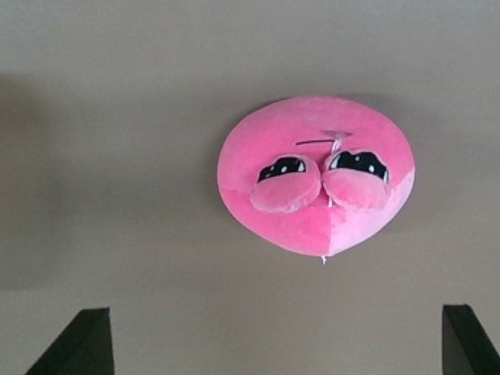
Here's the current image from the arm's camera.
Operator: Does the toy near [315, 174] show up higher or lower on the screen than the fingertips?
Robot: The toy near [315, 174] is higher in the photo.
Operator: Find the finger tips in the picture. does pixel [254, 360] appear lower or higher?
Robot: In the picture, pixel [254, 360] appears lower than the finger tips.
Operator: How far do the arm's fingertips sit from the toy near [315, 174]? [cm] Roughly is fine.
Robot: 27 centimeters away.
